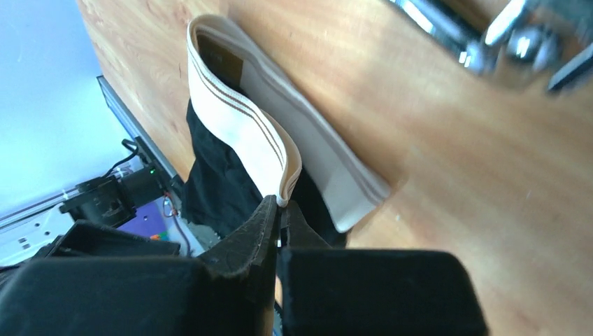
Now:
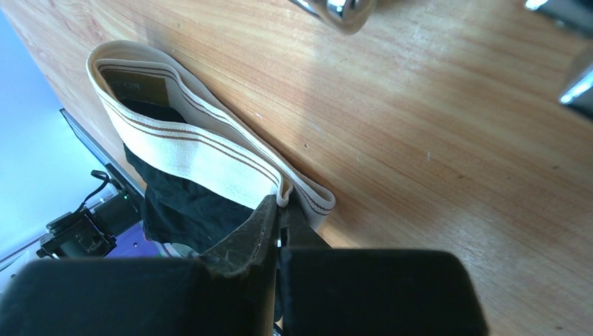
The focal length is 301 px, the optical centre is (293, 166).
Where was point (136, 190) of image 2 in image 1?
[162, 166]
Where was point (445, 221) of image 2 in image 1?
[528, 253]
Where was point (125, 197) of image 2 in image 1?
[151, 171]
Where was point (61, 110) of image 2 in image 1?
[99, 78]
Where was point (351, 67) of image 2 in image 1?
[475, 111]
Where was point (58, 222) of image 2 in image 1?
[86, 182]
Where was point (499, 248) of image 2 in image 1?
[579, 286]
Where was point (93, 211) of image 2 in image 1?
[119, 178]
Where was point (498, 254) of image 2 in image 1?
[576, 290]
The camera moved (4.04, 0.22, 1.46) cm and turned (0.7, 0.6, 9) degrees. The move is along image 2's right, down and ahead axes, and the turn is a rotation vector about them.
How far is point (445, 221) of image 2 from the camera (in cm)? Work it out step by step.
In image 1: (528, 253)
Lens distortion: small
With the camera's turn undone = (528, 253) rotated by (-0.7, -0.6, -9) degrees = (535, 219)
Parallax in x = 535 - 445 = 90 px
Pixels from centre = 535 - 293 = 242 px
Depth = (focal length * move right - pixels from centre * move ahead) / parallax = (301 * 4.04 - 242 * 1.46) / 90 = (1216.04 - 353.32) / 90 = 862.72 / 90 = 9.6 cm
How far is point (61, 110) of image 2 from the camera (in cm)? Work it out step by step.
In image 1: (99, 78)
Lens distortion: small
With the camera's turn undone = (99, 78) rotated by (-0.7, -0.6, -9) degrees = (84, 113)
Parallax in x = 84 - 61 = 23 px
Pixels from centre = 84 - 293 = -209 px
Depth = (focal length * move right - pixels from centre * move ahead) / parallax = (301 * 4.04 - (-209) * 1.46) / 23 = (1216.04 - (-305.14)) / 23 = 1521.18 / 23 = 66.1 cm
